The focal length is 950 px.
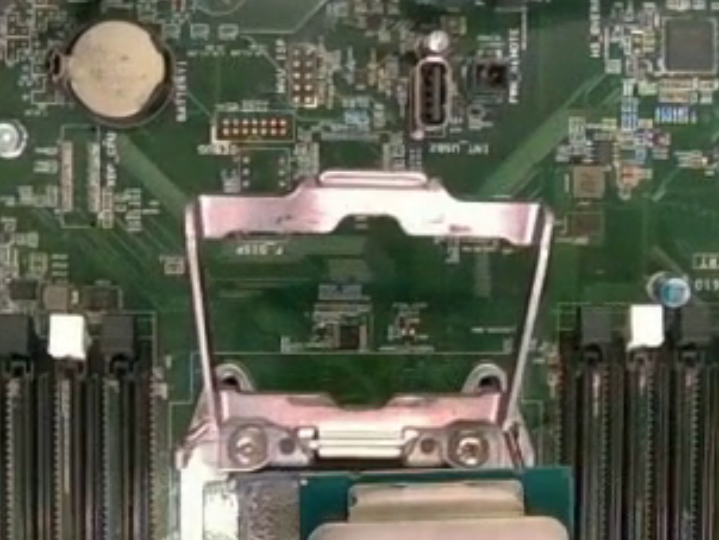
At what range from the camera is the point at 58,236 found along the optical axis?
20.2 centimetres

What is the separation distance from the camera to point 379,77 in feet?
0.664

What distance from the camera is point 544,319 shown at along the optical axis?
0.672 feet

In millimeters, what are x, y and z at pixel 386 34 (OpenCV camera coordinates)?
(6, -51, 202)

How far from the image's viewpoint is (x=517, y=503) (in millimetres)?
159

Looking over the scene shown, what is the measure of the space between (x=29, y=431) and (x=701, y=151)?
156 millimetres

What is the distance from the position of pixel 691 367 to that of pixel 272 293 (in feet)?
0.295

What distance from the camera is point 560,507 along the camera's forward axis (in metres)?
0.159

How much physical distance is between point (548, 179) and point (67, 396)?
11.2cm

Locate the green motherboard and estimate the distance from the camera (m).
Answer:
(346, 48), 0.202 m

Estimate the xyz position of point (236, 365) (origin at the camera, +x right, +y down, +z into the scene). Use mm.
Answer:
(-26, 20, 203)

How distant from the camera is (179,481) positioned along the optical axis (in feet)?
0.665

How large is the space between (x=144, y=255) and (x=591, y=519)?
0.111 meters

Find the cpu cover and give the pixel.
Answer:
[365,210]

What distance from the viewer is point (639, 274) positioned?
205mm

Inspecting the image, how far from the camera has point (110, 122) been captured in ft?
0.653
